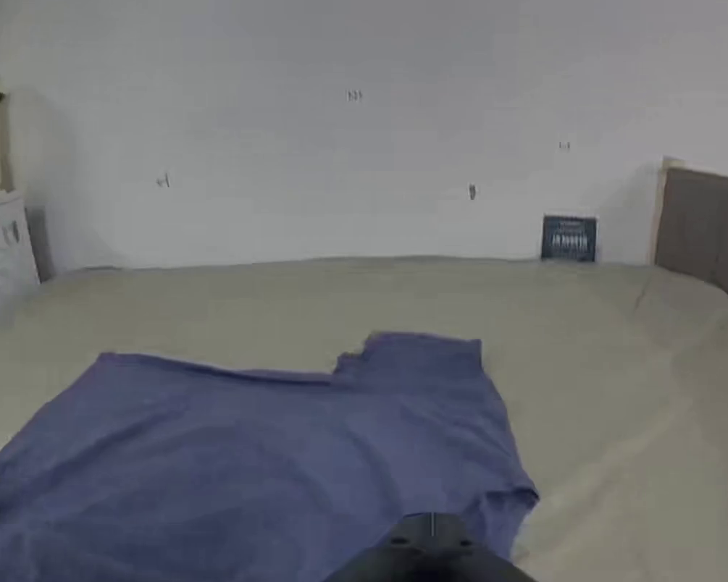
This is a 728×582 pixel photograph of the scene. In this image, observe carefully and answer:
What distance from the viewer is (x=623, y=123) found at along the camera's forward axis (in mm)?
1010

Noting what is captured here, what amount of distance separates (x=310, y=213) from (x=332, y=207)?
6.8 cm

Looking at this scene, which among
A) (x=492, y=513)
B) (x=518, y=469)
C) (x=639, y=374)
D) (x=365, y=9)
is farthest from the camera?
(x=365, y=9)

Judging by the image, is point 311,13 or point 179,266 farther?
point 179,266

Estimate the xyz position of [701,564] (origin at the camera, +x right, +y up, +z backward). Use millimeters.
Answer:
(275, -227, -207)

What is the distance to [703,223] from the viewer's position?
0.781 metres

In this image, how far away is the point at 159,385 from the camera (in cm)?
54.2

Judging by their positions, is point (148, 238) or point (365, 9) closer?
point (365, 9)

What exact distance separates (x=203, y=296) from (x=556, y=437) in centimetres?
79.0

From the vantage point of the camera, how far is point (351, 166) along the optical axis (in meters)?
1.167

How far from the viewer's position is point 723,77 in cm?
88.2

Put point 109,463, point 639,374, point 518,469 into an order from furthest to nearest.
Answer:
1. point 639,374
2. point 109,463
3. point 518,469

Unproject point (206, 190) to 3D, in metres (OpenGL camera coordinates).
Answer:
(-0.504, 0.323, -1.240)

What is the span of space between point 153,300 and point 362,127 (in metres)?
0.716

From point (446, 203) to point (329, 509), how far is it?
0.985 m

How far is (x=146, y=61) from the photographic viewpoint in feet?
3.694

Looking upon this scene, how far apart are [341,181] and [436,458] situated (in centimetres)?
94.6

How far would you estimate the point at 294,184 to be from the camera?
3.947ft

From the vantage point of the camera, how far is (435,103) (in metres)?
1.082

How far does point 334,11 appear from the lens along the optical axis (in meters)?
1.030

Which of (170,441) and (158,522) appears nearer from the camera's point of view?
(158,522)

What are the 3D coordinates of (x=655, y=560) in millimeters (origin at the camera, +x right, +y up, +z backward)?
(234, -221, -228)

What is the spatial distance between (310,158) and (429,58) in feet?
1.450
